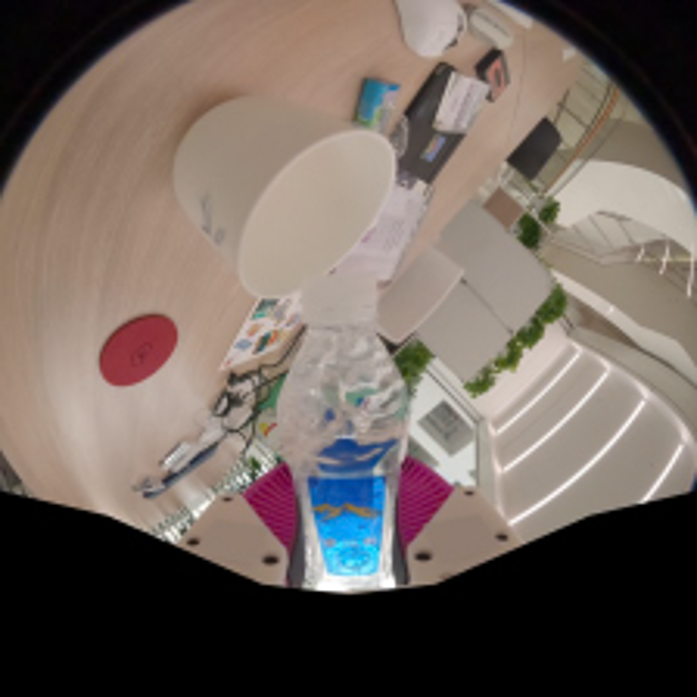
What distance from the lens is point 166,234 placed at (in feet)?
0.450

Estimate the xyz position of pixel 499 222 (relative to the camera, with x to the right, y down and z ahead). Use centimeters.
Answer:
(154.9, -129.1, 229.0)

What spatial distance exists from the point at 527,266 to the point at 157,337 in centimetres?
300.8

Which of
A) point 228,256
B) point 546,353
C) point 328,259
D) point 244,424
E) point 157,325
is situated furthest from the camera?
point 546,353

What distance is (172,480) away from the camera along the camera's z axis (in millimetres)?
516

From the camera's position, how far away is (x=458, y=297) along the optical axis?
8.614 ft

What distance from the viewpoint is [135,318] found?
0.162 meters

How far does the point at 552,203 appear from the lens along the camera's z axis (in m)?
2.031

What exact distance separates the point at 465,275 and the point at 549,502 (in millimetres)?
4848

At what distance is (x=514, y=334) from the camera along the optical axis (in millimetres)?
2577

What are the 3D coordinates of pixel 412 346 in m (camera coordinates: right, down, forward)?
(0.683, 0.001, 2.939)

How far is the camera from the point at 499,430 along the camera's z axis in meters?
6.652

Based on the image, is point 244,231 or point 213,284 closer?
point 244,231

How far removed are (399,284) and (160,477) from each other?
93.1 cm

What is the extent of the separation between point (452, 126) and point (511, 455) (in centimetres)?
722.8

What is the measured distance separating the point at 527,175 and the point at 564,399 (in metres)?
6.750

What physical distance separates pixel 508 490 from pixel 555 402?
264.6cm

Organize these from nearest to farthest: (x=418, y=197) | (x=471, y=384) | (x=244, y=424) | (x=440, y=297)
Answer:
1. (x=418, y=197)
2. (x=244, y=424)
3. (x=440, y=297)
4. (x=471, y=384)

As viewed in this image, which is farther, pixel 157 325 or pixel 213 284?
pixel 213 284

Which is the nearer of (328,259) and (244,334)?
(328,259)

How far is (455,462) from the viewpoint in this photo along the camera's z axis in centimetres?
660.0

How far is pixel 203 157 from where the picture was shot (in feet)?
0.251

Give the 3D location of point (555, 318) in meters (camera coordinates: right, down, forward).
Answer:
(2.256, -0.307, 2.336)
